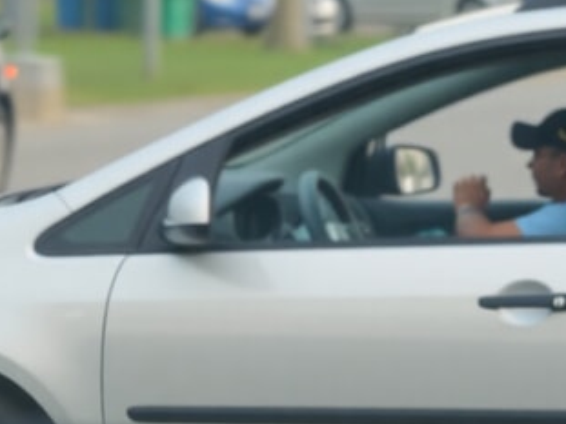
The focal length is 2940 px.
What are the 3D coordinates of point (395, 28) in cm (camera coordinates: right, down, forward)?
(183, -299, 4770)

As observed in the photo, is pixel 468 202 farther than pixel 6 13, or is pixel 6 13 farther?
pixel 6 13

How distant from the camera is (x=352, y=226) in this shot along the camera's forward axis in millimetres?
6642

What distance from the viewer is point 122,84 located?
3210cm

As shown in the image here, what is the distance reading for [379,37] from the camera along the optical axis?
1960 inches

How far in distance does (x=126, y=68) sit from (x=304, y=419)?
3075 cm

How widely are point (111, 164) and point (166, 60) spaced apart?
32.7 m

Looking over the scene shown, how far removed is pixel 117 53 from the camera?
41216 mm

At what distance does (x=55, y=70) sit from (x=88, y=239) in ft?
67.5

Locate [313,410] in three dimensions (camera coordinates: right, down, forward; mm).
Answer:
(61, 389, 5766)

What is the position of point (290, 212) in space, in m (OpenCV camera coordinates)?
(0.02, 0.00, 6.49)

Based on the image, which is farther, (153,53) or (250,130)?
(153,53)

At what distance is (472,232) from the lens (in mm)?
6353

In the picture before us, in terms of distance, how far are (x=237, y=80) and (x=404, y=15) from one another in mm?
12657

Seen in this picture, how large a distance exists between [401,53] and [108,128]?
19.4m

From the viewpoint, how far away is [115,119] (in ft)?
88.0

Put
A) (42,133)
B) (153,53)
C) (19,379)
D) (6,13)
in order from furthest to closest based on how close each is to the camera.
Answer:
(6,13) > (153,53) > (42,133) > (19,379)

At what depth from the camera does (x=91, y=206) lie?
604 cm

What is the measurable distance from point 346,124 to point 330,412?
127cm

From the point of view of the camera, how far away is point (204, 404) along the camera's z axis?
5.85m

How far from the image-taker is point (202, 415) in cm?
584

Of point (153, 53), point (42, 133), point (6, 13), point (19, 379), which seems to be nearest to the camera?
point (19, 379)
